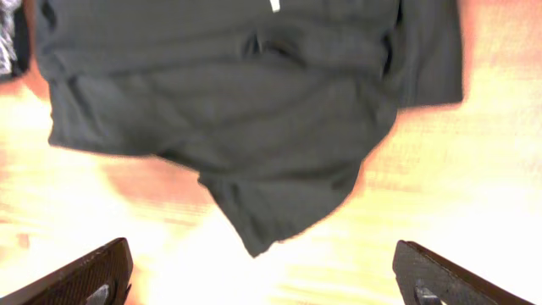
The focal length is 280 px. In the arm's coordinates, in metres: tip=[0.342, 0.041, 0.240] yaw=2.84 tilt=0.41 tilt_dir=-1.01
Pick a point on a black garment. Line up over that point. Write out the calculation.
Black garment: at (243, 90)
Going straight down, the gripper lands at: (335, 148)
Error right in the picture ~ -0.120 m
Error up in the picture ~ 0.069 m
Picture right, in the arm's axes = (cos(yaw), sin(yaw)) = (cos(2.84), sin(2.84)) = (-0.955, 0.297)
Picture up, in the arm's axes = (-sin(yaw), cos(yaw)) = (-0.297, -0.955)
Move = error right * picture right + error up * picture up = -0.120 * (-0.955, 0.297) + 0.069 * (-0.297, -0.955) = (0.094, -0.102) m
Goal = tip + move = (0.342, 0.041) + (0.094, -0.102) = (0.436, -0.061) m
Length of the move = sqrt(0.094**2 + (-0.102)**2) = 0.139 m
Already lined up (within 0.02 m)? 0.139 >= 0.02, so no
